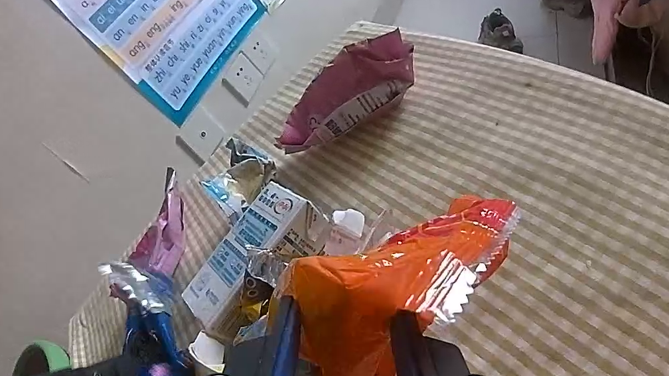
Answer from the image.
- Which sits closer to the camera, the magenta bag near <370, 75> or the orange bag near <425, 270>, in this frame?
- The orange bag
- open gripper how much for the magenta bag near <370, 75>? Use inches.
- 2.2 inches
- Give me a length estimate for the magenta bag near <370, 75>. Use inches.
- 4.6 inches
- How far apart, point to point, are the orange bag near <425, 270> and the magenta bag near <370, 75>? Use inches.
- 9.2 inches
